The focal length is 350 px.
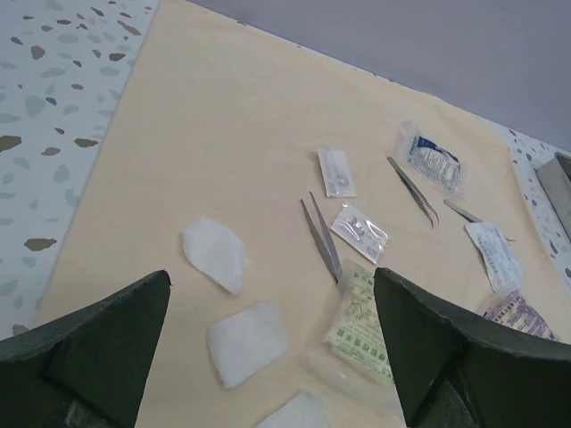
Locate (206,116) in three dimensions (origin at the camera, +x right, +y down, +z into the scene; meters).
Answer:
(-0.095, -0.113, 0.390)

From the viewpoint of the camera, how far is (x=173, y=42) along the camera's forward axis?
435 mm

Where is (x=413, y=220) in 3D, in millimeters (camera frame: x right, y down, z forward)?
(156, 5, 444)

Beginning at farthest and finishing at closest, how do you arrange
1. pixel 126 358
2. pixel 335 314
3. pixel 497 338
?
pixel 335 314 > pixel 126 358 > pixel 497 338

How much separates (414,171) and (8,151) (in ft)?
1.527

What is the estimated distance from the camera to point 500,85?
652mm

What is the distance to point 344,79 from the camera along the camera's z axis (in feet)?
1.824

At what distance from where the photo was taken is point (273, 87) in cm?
46.8

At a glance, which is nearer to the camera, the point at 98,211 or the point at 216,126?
the point at 98,211

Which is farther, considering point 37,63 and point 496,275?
point 496,275

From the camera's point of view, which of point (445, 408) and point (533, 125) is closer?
point (445, 408)

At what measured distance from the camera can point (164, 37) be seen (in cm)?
43.4

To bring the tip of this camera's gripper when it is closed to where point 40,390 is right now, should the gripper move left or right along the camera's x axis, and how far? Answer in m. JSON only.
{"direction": "left", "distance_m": 0.042}

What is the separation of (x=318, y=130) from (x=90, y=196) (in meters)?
0.282

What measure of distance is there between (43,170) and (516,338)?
0.337 m

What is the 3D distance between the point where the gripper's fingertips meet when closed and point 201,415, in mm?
155

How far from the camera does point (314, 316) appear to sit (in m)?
0.315

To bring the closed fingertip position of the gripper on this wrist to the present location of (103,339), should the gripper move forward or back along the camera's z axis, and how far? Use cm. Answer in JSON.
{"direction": "back", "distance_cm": 5.5}

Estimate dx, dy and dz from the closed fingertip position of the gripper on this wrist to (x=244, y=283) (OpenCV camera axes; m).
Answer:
(-0.032, 0.034, 0.156)

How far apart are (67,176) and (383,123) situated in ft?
1.391

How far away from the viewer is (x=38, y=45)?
1.154 feet

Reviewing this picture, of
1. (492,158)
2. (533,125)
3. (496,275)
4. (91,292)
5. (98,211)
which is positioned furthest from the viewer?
(533,125)

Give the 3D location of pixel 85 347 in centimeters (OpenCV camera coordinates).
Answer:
(-5.1, 3.2, 8.4)

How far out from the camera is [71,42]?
371 mm

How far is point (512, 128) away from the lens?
29.39 inches

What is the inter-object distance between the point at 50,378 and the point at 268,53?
0.512 m

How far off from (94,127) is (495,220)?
0.540m
